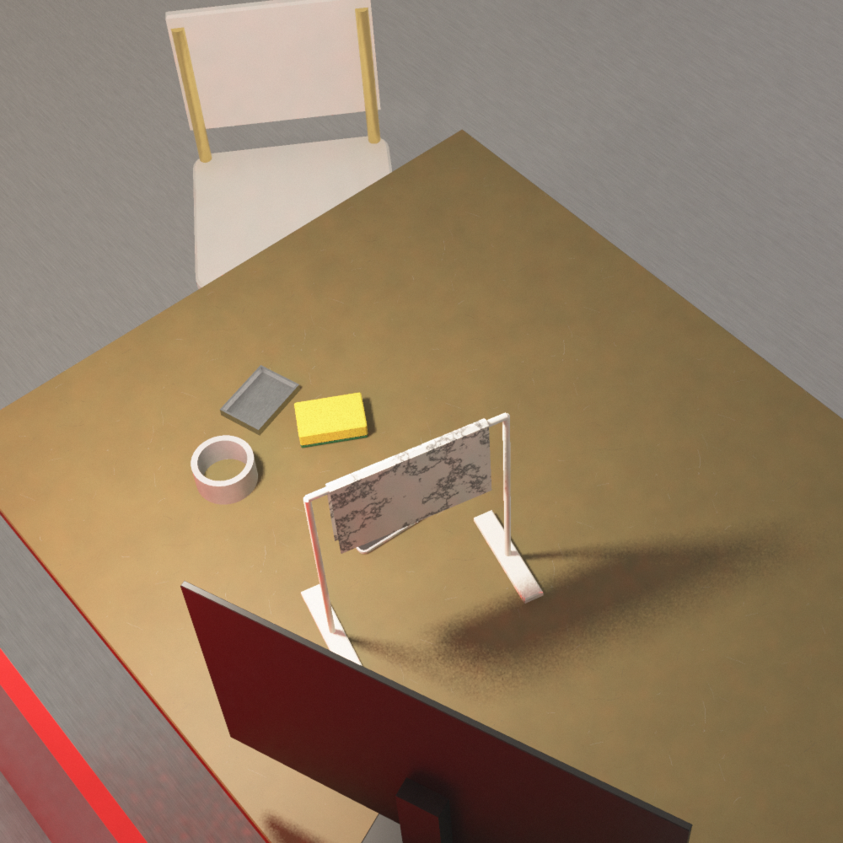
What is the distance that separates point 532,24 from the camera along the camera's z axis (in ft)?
14.39

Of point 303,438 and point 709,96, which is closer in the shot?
point 303,438

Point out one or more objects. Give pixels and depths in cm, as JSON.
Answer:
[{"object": "tray", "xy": [260, 400], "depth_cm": 243.7}]

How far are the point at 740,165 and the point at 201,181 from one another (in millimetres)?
1455

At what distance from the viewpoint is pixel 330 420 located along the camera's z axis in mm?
2369

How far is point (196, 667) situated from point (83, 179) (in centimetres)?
224.9

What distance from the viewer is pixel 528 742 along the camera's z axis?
6.751 feet

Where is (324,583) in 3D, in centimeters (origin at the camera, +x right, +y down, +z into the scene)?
(-13.0, 21.7, 205.6)

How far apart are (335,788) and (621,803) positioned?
0.50 m

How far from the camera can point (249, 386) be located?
2.46 meters

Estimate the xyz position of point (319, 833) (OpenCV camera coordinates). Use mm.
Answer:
(-133, 535, 1994)

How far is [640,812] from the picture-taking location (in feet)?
4.88

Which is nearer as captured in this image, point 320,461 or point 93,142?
point 320,461

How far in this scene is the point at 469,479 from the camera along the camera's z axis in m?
2.02

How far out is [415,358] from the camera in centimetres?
247.7

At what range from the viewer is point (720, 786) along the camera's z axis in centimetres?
200.5

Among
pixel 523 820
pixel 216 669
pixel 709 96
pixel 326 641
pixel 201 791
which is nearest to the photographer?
pixel 523 820

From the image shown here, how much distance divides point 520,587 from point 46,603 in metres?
1.45
